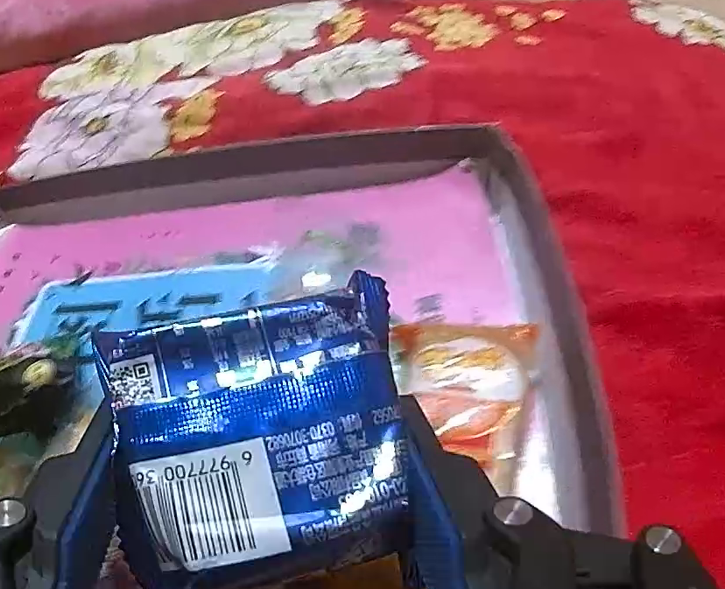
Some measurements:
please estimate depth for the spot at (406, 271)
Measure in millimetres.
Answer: Approximately 226mm.
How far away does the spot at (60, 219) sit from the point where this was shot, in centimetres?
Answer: Approximately 27.8cm.
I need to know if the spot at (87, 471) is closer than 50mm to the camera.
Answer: No.
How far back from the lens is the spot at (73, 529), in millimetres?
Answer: Approximately 69mm.
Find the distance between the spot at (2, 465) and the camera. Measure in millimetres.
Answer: Approximately 148mm.
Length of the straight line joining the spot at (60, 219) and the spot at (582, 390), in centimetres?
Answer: Approximately 28.4cm.
